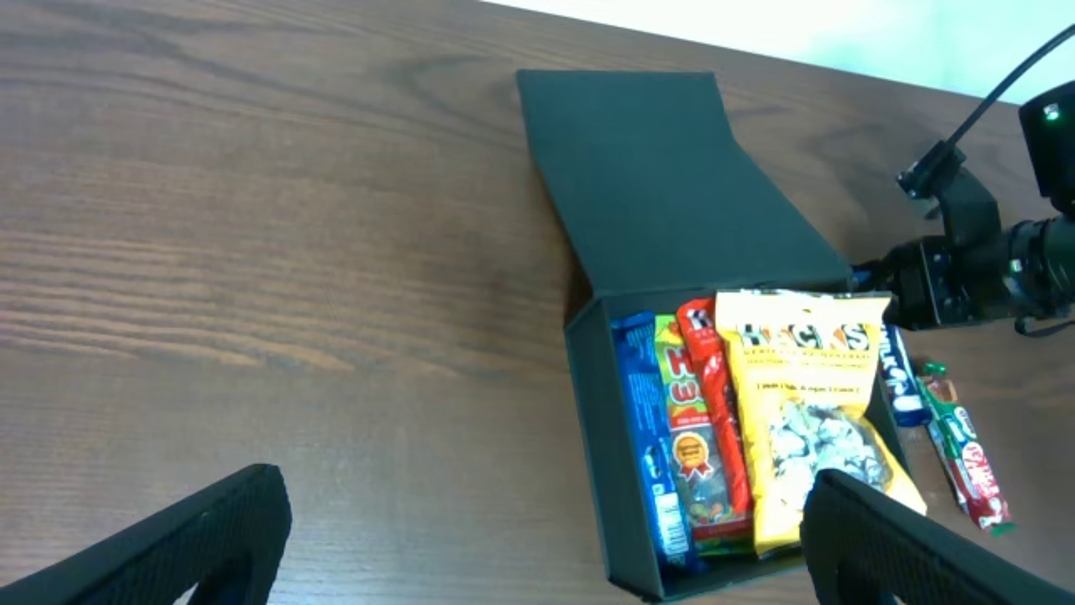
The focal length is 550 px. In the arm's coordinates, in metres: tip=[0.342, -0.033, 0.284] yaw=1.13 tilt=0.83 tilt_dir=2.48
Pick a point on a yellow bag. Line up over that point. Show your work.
Yellow bag: pixel (800, 336)
Going straight down, the gripper lands at: (439, 499)
Offset right in the image ≈ 0.230 m
Offset up in the image ≈ 0.105 m
Image right, in the arm's axes = (cos(yaw), sin(yaw)) = (cos(1.13), sin(1.13)) = (0.427, 0.904)
Image up, in the arm's axes = (-sin(yaw), cos(yaw)) = (-0.904, 0.427)
Move = offset right × image right + offset up × image up = 0.230 × (0.427, 0.904) + 0.105 × (-0.904, 0.427) = (0.003, 0.253) m
Goal = tip + move = (0.342, -0.033) + (0.003, 0.253) = (0.345, 0.220) m
Distance to move = √(0.003² + 0.253²) = 0.253 m
Lined up to begin with (within 0.02 m)? 0.253 ≥ 0.02, so no
